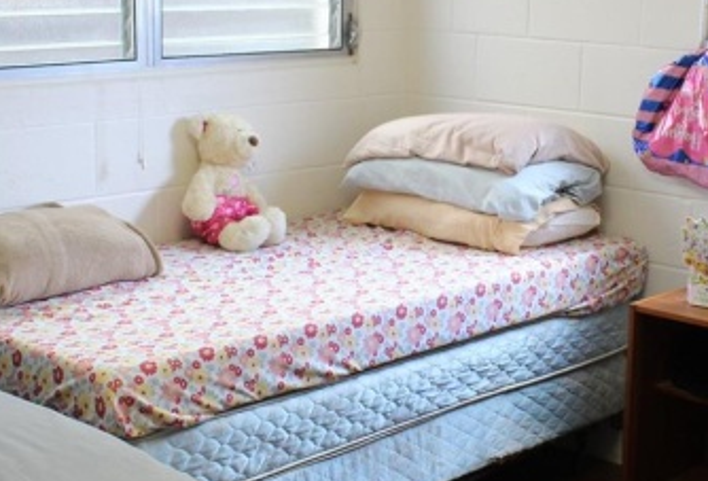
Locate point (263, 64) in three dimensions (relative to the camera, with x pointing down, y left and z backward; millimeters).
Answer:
(-526, 267, -4426)

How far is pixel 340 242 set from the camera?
13.9ft

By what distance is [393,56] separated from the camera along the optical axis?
4.82 metres

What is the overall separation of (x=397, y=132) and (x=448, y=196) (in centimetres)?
31

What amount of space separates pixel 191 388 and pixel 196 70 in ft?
4.67

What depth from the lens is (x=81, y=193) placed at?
401 centimetres

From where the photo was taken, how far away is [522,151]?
411 cm

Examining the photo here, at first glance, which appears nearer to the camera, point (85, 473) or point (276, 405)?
point (85, 473)

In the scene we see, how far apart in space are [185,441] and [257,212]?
125cm

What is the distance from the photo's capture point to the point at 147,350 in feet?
10.1

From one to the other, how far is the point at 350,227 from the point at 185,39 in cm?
74

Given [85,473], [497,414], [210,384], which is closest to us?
[85,473]

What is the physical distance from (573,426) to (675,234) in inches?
25.1

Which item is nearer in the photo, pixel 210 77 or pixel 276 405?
pixel 276 405

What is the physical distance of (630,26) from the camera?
423 centimetres

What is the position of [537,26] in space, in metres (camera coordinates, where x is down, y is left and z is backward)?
(-0.65, -0.56, -4.46)

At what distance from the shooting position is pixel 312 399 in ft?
10.9

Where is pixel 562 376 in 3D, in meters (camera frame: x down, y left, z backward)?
(0.38, -0.58, -4.05)

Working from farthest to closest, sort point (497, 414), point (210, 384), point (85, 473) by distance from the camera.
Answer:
point (497, 414)
point (210, 384)
point (85, 473)

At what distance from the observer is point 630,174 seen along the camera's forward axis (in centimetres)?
429

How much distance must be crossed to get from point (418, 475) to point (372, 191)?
1116 millimetres

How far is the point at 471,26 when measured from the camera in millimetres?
4646

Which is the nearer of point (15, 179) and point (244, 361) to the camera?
point (244, 361)
